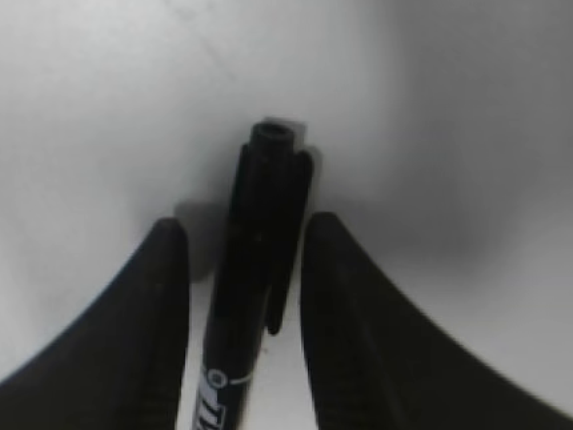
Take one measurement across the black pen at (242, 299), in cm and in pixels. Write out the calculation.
Physical span ≈ 1.4 cm
Opposite edges: (212, 293), (285, 308)
Apparent span = √((285 - 212)² + (308 - 293)²) = 75 px
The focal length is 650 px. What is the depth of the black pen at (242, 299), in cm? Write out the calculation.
Depth = focal length × physical span / apparent span = 650 × 1.4 / 75 = 12.1 cm
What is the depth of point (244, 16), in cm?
10.6
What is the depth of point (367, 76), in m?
0.11
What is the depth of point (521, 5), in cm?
10.6
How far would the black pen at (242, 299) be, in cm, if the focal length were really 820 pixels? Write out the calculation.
Depth = focal length × physical span / apparent span = 820 × 1.4 / 75 = 15.3 cm
